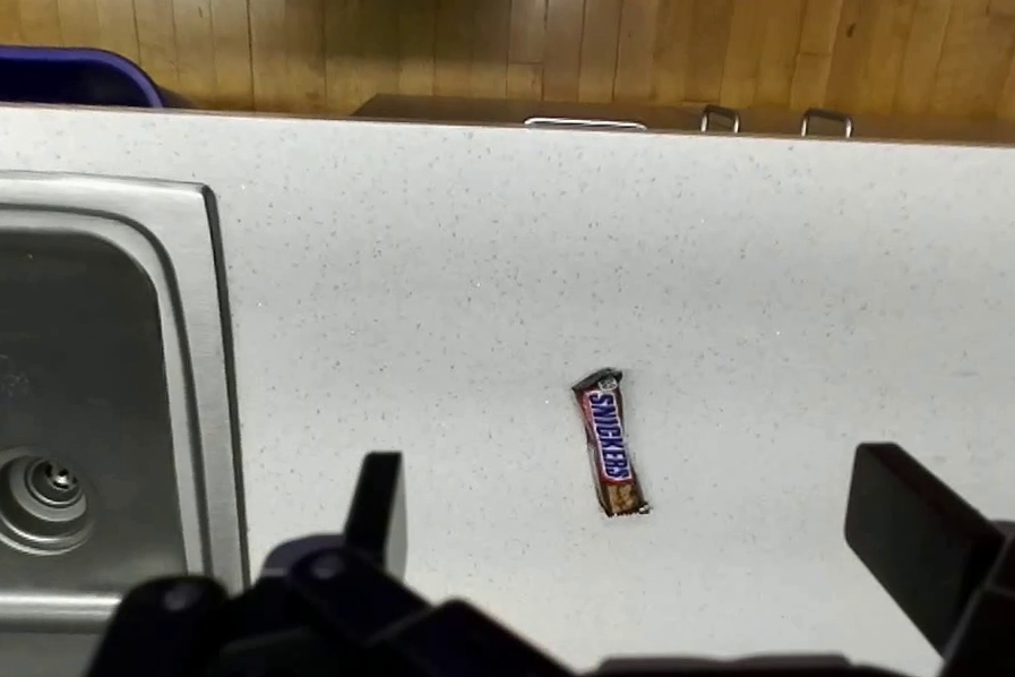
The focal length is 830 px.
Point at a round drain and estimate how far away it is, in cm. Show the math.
Position in the image: (34, 487)
Edges: (33, 450), (33, 553)
Size in the image = 553 - 450 = 103 px
Actual size ≈ 10.1 cm
Distance = focal length · actual size / size in the image = 830 · 10.1 / 103 = 81.4 cm
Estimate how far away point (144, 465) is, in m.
0.767
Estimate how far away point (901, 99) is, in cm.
136.5
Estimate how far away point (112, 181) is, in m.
0.539
